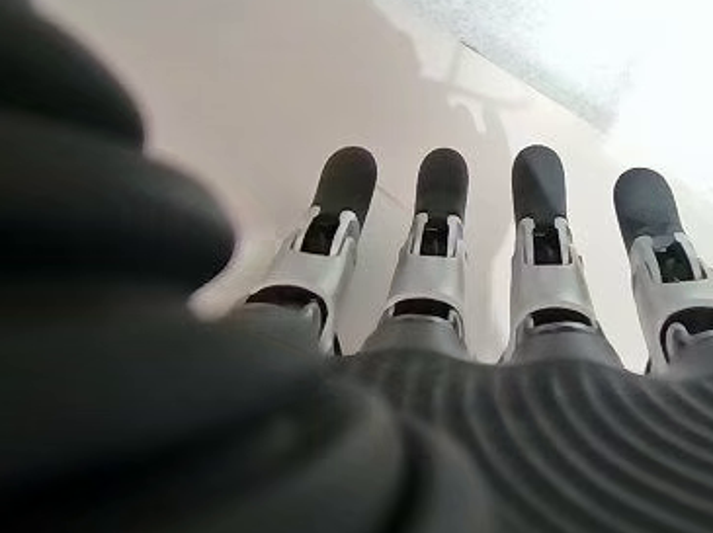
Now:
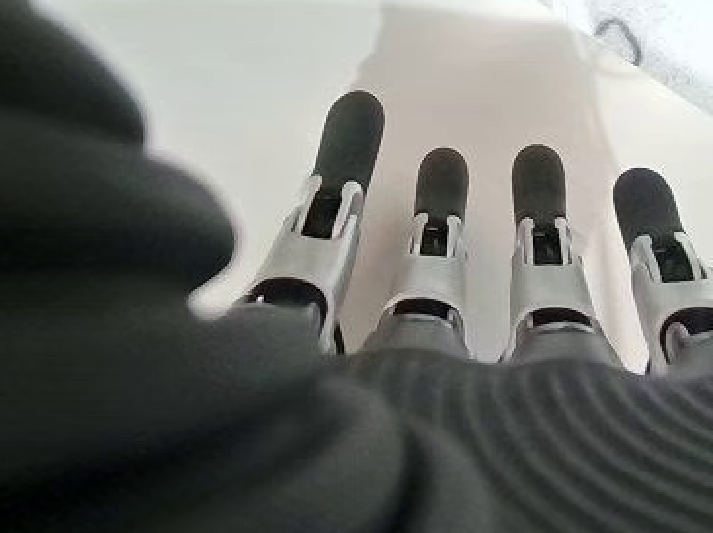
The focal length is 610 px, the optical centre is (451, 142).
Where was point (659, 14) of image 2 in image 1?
[511, 12]
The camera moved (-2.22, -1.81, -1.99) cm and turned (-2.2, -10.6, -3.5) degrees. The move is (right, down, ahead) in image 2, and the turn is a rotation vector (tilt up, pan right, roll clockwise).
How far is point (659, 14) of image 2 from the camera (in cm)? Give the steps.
In image 1: (511, 12)
Lens distortion: small
Corrected for the turn = (511, 12) rotated by (2.2, 10.6, 3.5) degrees = (639, -11)
Disparity in y = -11 - 14 = -25 px
Pixels from centre = -11 - 142 = -153 px
Depth = (focal length × move down - pixels from centre × move ahead) / disparity = (610 × (-1.81) - (-153) × (-1.99)) / (-25) = (-1104.1 - 304.47) / (-25) = -1408.57 / (-25) = 56.3 cm
